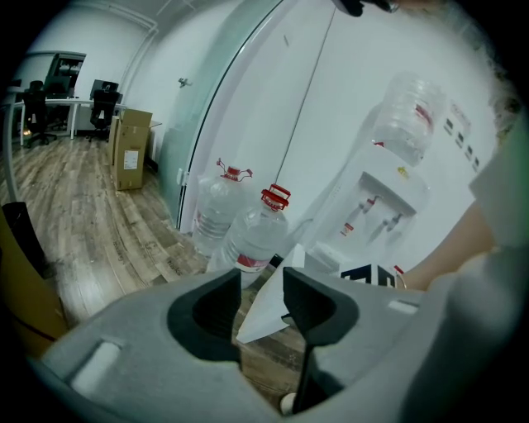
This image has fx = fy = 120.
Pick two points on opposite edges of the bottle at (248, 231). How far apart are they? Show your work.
True size ~ 21.8 cm
Endpoints: (233, 222), (276, 248)
Apparent size = sqrt((276 - 233)**2 + (248 - 222)**2) = 50 px
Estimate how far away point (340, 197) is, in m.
0.366
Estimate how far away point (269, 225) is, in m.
0.476
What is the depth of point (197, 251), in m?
0.680
